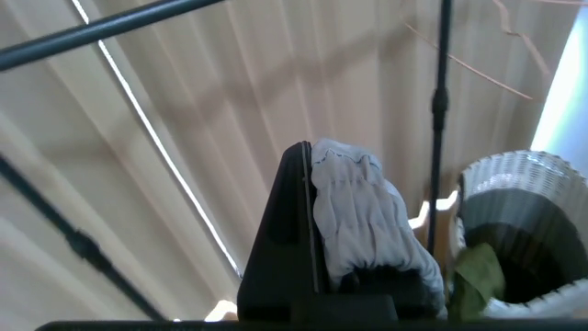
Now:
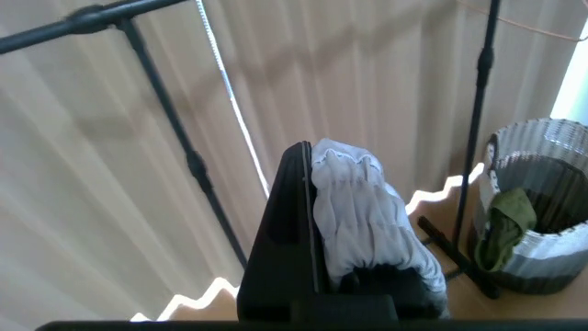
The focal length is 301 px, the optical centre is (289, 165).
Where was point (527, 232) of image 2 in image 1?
[492, 301]
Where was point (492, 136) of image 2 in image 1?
[459, 175]
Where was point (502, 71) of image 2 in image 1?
[477, 94]
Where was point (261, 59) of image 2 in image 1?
[188, 98]
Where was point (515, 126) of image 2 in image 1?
[489, 159]
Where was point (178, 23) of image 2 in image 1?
[76, 66]
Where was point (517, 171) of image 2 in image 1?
[494, 204]
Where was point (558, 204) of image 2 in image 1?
[539, 242]
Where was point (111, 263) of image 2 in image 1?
[42, 318]
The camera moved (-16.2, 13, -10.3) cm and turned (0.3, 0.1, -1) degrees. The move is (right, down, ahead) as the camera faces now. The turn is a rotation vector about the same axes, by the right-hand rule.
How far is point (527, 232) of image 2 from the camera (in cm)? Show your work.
Match in image 1: (492, 301)
Lens distortion: small
With the camera's turn undone = (492, 301) rotated by (-0.3, -0.1, 1) degrees = (489, 306)
Shift in y = 306 - 232 = 74 px
Pixels from centre = 306 - 165 = 141 px
Depth = (focal length * move down - pixels from centre * move ahead) / shift = (301 * 13 - 141 * (-10.3)) / 74 = (3913 - (-1452.3)) / 74 = 5365.3 / 74 = 72.5 cm
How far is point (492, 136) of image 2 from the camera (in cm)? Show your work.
Match in image 1: (459, 175)
Lens distortion: small
With the camera's turn undone = (459, 175) rotated by (-0.3, -0.1, 1) degrees = (458, 180)
Shift in y = 180 - 136 = 44 px
Pixels from centre = 180 - 165 = 15 px
Depth = (focal length * move down - pixels from centre * move ahead) / shift = (301 * 13 - 15 * (-10.3)) / 44 = (3913 - (-154.5)) / 44 = 4067.5 / 44 = 92.4 cm
